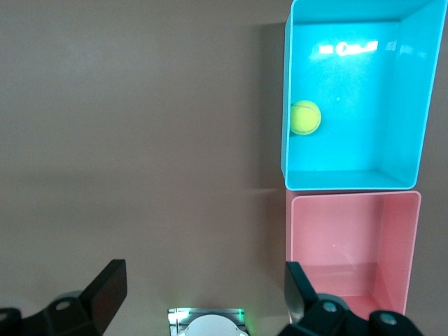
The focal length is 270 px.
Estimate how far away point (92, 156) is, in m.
0.586
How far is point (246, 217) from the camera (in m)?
0.614
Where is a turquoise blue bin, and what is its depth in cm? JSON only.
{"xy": [361, 56], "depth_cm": 53.0}
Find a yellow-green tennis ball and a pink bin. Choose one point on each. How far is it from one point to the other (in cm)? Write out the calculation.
Yellow-green tennis ball: at (305, 112), depth: about 52.9 cm
Pink bin: at (352, 241), depth: about 62.4 cm
Difference in the image plane: about 31.0 cm
Depth difference = 62.4 - 52.9 = 9.5 cm
Distance = sqrt(difference in the image plane^2 + depth difference^2) = sqrt(31.0^2 + 9.5^2) = 32.4 cm
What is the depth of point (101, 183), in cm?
60.0
